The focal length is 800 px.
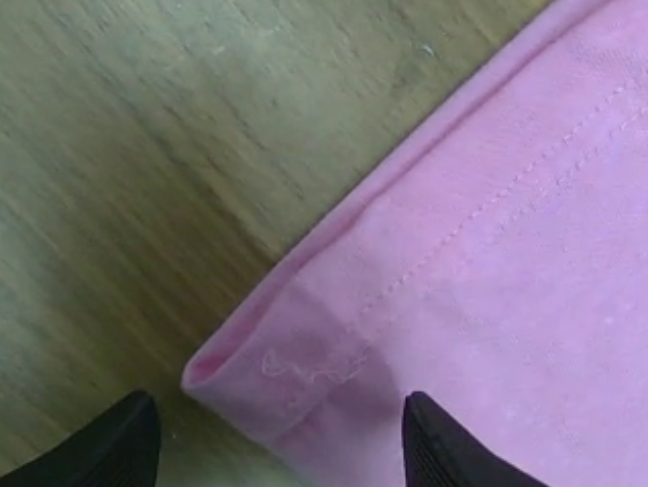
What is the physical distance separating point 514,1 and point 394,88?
0.028 m

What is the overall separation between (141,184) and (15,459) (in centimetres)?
5.7

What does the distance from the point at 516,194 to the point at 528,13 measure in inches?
1.31

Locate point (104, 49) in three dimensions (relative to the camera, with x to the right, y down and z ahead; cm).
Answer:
(-3.8, -3.3, 13.9)

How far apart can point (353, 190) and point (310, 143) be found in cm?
1.2

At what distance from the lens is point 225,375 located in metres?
0.148

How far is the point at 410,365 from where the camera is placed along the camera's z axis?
0.156 m

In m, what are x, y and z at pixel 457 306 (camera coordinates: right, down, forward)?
(0.026, 0.013, 0.156)

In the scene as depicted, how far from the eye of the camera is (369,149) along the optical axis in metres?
0.150

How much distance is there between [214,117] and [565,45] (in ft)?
0.218

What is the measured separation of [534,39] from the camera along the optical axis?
0.498 ft

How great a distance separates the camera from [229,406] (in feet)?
0.486

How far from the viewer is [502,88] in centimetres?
15.2

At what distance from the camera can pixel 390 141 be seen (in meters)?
0.151

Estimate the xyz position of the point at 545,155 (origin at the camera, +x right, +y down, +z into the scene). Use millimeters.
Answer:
(42, -17, 155)

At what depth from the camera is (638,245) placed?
16.2cm

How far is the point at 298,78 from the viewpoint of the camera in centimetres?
14.6

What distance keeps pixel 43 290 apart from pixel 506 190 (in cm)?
8.8
